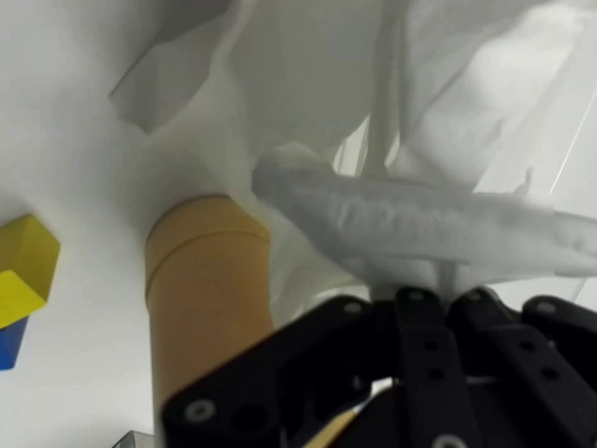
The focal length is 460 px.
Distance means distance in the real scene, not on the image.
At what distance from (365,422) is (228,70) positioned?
0.241m

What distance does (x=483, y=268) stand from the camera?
0.121 meters

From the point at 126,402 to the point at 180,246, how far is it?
18.9 centimetres

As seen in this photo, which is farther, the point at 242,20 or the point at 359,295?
the point at 242,20

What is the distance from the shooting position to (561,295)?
1.695ft

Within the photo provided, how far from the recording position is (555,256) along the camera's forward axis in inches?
4.65

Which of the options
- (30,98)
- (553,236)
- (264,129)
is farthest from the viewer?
(264,129)

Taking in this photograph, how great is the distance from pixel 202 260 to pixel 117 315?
120 millimetres

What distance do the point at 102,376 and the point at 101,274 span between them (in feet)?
0.331

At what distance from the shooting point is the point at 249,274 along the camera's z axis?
26.4cm

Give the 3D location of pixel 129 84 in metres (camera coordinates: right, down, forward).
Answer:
(-0.096, -0.079, 0.268)

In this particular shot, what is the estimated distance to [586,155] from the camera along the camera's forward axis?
415 mm

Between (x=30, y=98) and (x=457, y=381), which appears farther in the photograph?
(x=30, y=98)

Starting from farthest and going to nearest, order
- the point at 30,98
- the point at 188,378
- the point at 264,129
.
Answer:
the point at 264,129, the point at 30,98, the point at 188,378

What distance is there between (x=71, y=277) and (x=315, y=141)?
0.190 meters

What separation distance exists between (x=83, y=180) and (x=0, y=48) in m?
0.080

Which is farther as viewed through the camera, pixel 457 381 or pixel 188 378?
pixel 188 378

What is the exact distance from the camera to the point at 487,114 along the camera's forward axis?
0.414 ft

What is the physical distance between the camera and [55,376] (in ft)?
1.191

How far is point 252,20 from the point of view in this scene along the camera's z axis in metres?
0.269

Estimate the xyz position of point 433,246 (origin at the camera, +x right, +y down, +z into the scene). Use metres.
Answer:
(0.036, 0.006, 0.121)

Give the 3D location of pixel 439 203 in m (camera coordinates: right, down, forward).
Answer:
(0.038, -0.006, 0.121)

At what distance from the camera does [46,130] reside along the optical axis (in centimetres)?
27.0
